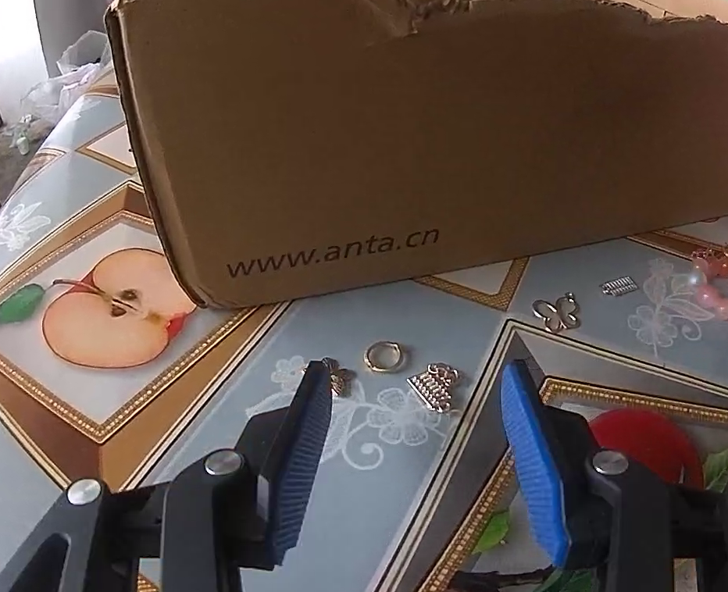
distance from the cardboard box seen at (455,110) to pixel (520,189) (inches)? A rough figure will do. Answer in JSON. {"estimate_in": 2}
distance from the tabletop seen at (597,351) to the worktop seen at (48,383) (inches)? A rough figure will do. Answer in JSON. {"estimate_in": 8}
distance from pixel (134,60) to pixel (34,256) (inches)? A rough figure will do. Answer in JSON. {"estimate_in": 6}
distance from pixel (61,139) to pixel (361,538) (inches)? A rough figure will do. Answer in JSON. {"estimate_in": 13}
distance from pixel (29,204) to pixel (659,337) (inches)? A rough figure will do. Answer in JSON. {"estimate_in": 13}
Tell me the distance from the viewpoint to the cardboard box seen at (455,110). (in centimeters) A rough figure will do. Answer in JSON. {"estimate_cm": 14}
